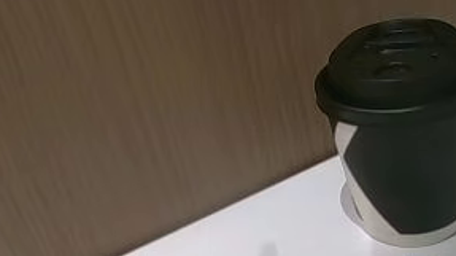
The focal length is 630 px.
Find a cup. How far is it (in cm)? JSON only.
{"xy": [402, 83], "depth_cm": 29.7}
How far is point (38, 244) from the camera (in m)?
0.38
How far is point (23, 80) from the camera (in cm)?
34.1
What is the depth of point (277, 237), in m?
0.39
